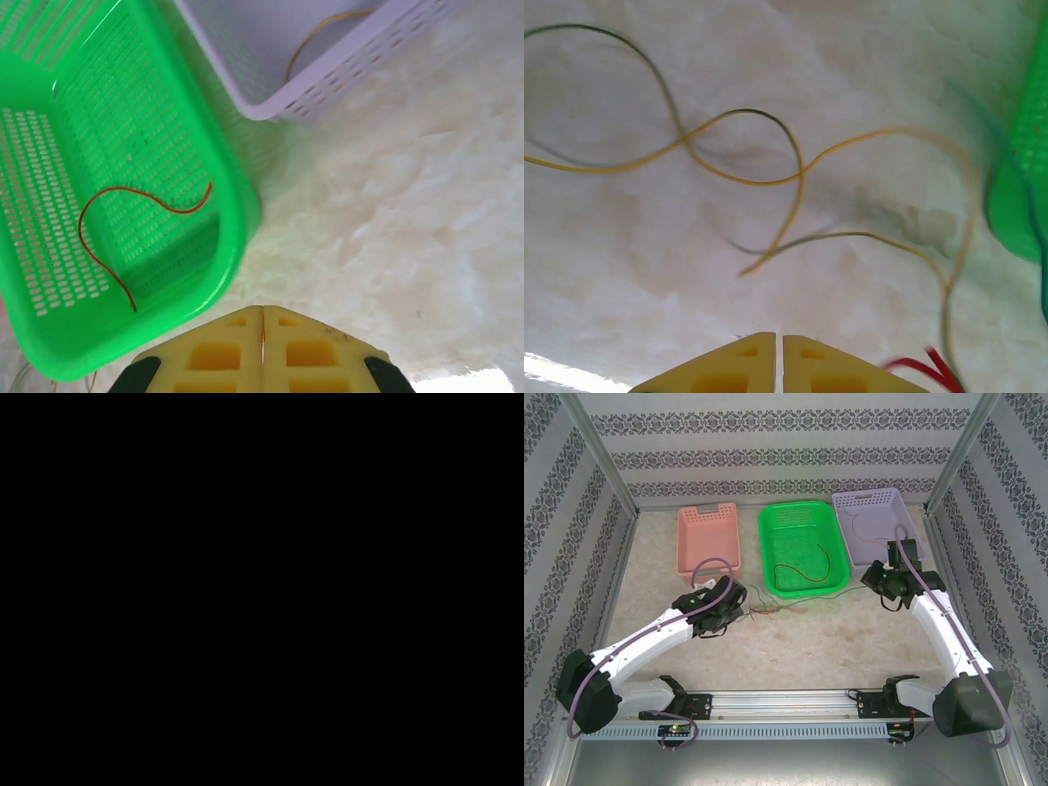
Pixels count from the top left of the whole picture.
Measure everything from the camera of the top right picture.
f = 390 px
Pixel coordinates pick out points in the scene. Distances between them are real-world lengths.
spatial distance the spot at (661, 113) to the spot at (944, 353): 0.218 m
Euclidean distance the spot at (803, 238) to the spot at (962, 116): 0.129 m
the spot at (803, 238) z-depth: 0.211 m
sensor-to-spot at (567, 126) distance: 0.175 m
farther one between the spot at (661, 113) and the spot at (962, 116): The spot at (962, 116)
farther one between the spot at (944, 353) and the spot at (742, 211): The spot at (944, 353)
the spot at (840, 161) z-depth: 0.218 m
